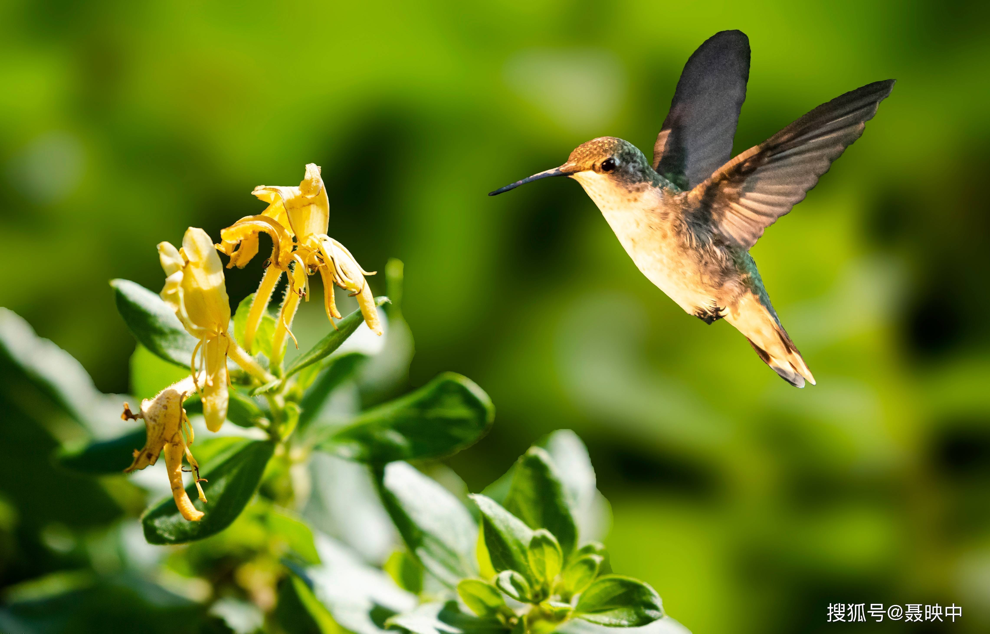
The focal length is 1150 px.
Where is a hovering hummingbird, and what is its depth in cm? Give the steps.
Pixel: (715, 191)
Opposite edges: (685, 310), (748, 39)
Span in pixels = sqrt((748 - 685)^2 + (310 - 39)^2) = 278 px
Real span ≈ 5.7 cm
Depth = focal length * real span / span in pixels = 1150 * 5.7 / 278 = 23.6 cm
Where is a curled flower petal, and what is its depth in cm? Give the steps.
Pixel: (204, 317)
Opposite edges: (186, 232), (222, 423)
Span in pixels = sqrt((222 - 186)^2 + (423 - 232)^2) = 194 px
Real span ≈ 4.1 cm
Depth = focal length * real span / span in pixels = 1150 * 4.1 / 194 = 24.3 cm
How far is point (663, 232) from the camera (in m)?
0.235
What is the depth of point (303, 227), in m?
0.261
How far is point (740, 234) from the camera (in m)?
0.243
